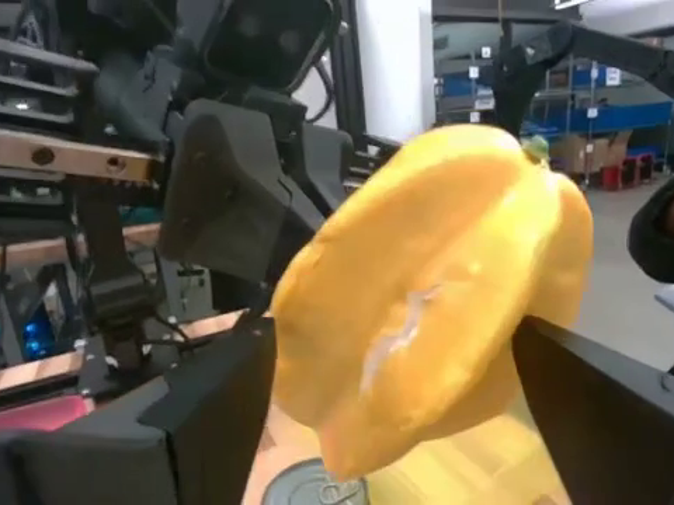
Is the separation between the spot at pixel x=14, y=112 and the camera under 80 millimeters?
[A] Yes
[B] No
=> B
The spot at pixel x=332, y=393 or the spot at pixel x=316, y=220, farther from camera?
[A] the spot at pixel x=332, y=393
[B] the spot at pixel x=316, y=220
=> B
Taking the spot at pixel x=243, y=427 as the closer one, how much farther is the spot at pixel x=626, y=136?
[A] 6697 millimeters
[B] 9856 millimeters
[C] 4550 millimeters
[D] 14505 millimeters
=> C
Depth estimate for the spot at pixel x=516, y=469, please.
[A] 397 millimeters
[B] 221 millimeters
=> A
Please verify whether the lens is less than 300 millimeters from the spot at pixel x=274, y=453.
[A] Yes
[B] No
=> B
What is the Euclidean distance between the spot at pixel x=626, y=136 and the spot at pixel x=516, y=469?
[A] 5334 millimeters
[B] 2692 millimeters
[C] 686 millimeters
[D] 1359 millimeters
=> A
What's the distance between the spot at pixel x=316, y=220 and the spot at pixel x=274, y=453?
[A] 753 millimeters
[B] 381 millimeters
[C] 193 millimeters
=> B
